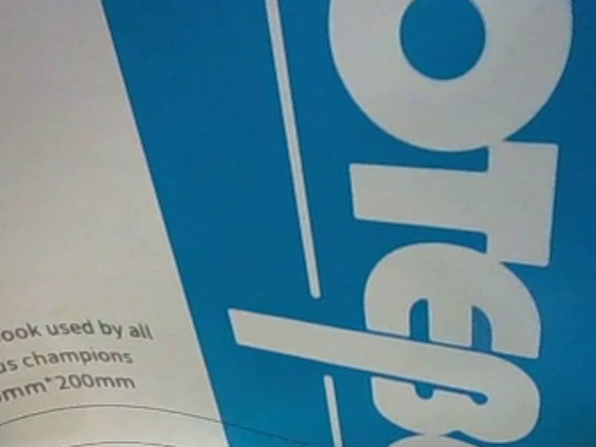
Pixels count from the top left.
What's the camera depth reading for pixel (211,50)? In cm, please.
6.4 centimeters.
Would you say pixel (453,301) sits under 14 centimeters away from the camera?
Yes.
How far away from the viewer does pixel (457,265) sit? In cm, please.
6.4 centimeters.
